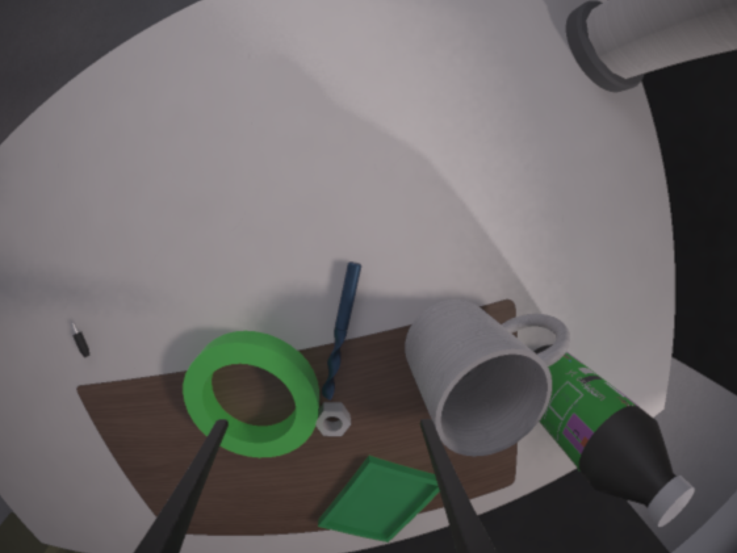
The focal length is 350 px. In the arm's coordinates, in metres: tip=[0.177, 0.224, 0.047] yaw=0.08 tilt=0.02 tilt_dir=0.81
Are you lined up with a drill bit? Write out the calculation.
Drill bit: at (342, 325)
Spot straight below the gripper: (328, 318)
Gap right in the image ≈ 0.009 m
Gap up in the image ≈ -0.001 m
Image right, in the arm's axes = (cos(yaw), sin(yaw)) = (cos(0.08), sin(0.08)) = (0.997, 0.080)
Image up, in the arm's axes = (-sin(yaw), cos(yaw)) = (-0.080, 0.997)
Move = gap right · image right + gap up · image up = 0.009 · (0.997, 0.080) + (-0.001) · (-0.080, 0.997) = (0.009, 0.000) m
Goal = tip + move = (0.177, 0.224) + (0.009, 0.000) = (0.186, 0.224) m
Distance to move = √(0.009² + 0.000²) = 0.009 m
Lined up (within 0.02 m)? 0.009 < 0.02, so yes
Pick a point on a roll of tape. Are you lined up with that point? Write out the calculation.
Roll of tape: at (267, 357)
Spot straight below the gripper: (328, 318)
Gap right in the image ≈ -0.045 m
Gap up in the image ≈ -0.020 m
Image right, in the arm's axes = (cos(yaw), sin(yaw)) = (cos(0.08), sin(0.08)) = (0.997, 0.080)
Image up, in the arm's axes = (-sin(yaw), cos(yaw)) = (-0.080, 0.997)
Move = gap right · image right + gap up · image up = -0.045 · (0.997, 0.080) + (-0.020) · (-0.080, 0.997) = (-0.043, -0.024) m
Goal = tip + move = (0.177, 0.224) + (-0.043, -0.024) = (0.134, 0.200) m
Distance to move = √((-0.043)² + (-0.024)²) = 0.049 m
Lined up (within 0.02 m)? 0.049 ≥ 0.02, so no
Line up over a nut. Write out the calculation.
Nut: at (333, 426)
Spot straight below the gripper: (328, 318)
Gap right in the image ≈ -0.001 m
Gap up in the image ≈ -0.095 m
Image right, in the arm's axes = (cos(yaw), sin(yaw)) = (cos(0.08), sin(0.08)) = (0.997, 0.080)
Image up, in the arm's axes = (-sin(yaw), cos(yaw)) = (-0.080, 0.997)
Move = gap right · image right + gap up · image up = -0.001 · (0.997, 0.080) + (-0.095) · (-0.080, 0.997) = (0.007, -0.095) m
Goal = tip + move = (0.177, 0.224) + (0.007, -0.095) = (0.184, 0.129) m
Distance to move = √(0.007² + (-0.095)²) = 0.095 m
Lined up before the move (within 0.02 m)? 0.095 ≥ 0.02, so no
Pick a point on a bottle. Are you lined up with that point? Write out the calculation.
Bottle: at (611, 440)
Spot straight below the gripper: (328, 318)
Gap right in the image ≈ 0.170 m
Gap up in the image ≈ -0.046 m
Image right, in the arm's axes = (cos(yaw), sin(yaw)) = (cos(0.08), sin(0.08)) = (0.997, 0.080)
Image up, in the arm's axes = (-sin(yaw), cos(yaw)) = (-0.080, 0.997)
Move = gap right · image right + gap up · image up = 0.170 · (0.997, 0.080) + (-0.046) · (-0.080, 0.997) = (0.173, -0.032) m
Goal = tip + move = (0.177, 0.224) + (0.173, -0.032) = (0.350, 0.192) m
Distance to move = √(0.173² + (-0.032)²) = 0.176 m
Lined up (within 0.02 m)? 0.176 ≥ 0.02, so no
